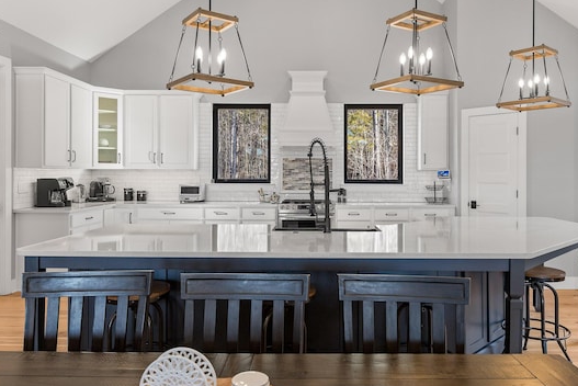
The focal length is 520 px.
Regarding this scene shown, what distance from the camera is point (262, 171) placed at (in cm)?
713

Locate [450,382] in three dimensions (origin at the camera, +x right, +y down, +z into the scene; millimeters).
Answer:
(442, 518, 1399)

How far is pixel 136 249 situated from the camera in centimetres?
289

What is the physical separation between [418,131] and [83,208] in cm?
422

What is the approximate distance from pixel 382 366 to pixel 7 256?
512 centimetres

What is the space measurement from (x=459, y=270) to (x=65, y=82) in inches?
196

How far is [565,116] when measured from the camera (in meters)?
5.83

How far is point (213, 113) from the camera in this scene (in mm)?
7126

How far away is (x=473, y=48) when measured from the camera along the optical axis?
20.1ft

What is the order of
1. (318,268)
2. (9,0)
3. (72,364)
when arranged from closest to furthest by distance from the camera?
(72,364), (318,268), (9,0)

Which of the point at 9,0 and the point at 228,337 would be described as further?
the point at 9,0

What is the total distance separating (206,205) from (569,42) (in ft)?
15.6

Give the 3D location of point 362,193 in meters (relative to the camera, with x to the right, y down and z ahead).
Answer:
(1.00, 0.01, 7.00)

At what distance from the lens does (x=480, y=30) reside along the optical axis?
20.1 feet

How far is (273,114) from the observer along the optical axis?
703 centimetres

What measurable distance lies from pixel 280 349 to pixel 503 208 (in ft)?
16.1

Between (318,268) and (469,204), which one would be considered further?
(469,204)

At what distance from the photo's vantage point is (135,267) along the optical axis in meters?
2.89

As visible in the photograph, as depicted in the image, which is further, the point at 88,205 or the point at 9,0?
the point at 88,205

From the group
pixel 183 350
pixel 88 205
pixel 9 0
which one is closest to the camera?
pixel 183 350

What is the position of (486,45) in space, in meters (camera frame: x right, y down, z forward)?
(2.37, -1.77, 6.11)

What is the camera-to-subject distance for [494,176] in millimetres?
6033

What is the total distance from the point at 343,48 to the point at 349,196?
6.60ft
